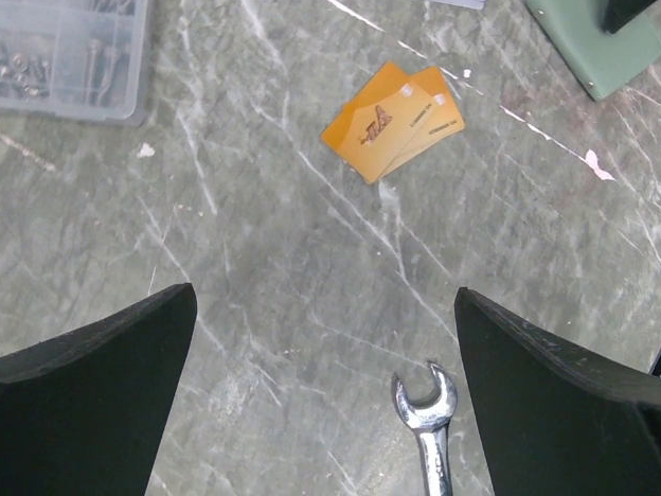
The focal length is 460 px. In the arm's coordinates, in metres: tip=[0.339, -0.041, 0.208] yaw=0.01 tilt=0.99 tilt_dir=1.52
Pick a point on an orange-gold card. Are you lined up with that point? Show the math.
Orange-gold card: at (378, 122)
Where the gripper would land if it went straight down: (312, 293)
Error right in the image: about 0.049 m
Error up in the image: about 0.134 m
Image right, in the arm's axes = (cos(yaw), sin(yaw)) = (cos(0.01), sin(0.01)) = (1.000, 0.010)
Image up, in the arm's axes = (-sin(yaw), cos(yaw)) = (-0.010, 1.000)
Move = error right * image right + error up * image up = 0.049 * (1.000, 0.010) + 0.134 * (-0.010, 1.000) = (0.048, 0.134) m
Target = tip + move = (0.339, -0.041) + (0.048, 0.134) = (0.387, 0.093) m
Distance to move = sqrt(0.048^2 + 0.134^2) = 0.142 m
Lined up (within 0.02 m)? 0.142 >= 0.02, so no
